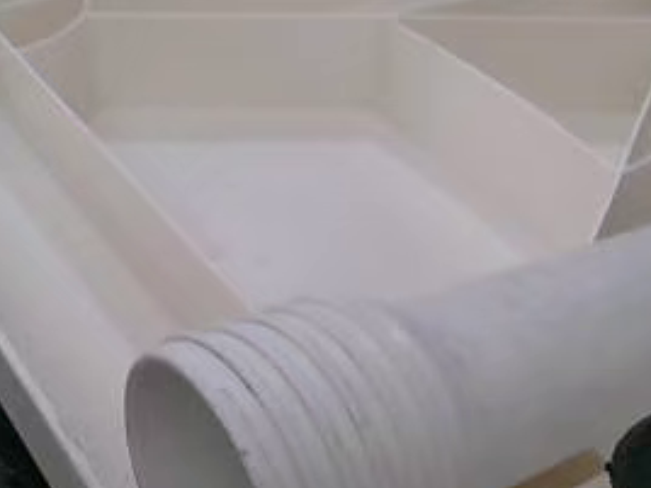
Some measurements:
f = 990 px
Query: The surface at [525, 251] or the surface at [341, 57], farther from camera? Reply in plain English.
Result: The surface at [341, 57] is further away.
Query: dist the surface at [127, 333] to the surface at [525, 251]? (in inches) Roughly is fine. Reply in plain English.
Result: Looks like 4in.
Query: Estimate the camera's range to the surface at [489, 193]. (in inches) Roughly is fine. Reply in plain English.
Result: That's 11in.
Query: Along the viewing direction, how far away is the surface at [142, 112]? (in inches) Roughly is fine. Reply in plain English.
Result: Maybe 12in.
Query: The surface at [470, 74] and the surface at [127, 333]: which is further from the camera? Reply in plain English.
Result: The more distant is the surface at [470, 74].
